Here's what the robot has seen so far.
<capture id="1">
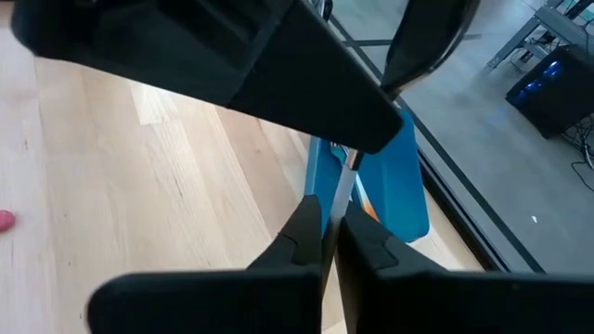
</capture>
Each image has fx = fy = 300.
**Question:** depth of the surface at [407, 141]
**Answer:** approx. 15.4 in

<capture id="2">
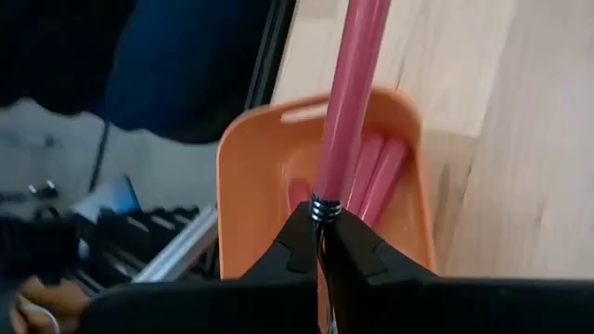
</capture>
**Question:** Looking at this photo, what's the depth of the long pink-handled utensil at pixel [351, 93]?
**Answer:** approx. 3.1 in

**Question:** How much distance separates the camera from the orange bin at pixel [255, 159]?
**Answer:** approx. 10.1 in

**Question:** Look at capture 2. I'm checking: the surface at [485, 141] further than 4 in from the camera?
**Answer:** yes

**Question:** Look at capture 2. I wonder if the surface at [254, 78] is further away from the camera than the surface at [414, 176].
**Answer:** yes

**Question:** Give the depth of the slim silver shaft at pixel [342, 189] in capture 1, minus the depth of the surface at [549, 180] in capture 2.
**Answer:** -4.1 in

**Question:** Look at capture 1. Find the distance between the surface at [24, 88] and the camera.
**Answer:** approx. 13.4 in

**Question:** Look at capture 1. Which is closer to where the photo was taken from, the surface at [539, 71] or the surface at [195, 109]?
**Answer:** the surface at [195, 109]

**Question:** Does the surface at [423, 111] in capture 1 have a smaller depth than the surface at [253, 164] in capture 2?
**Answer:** no

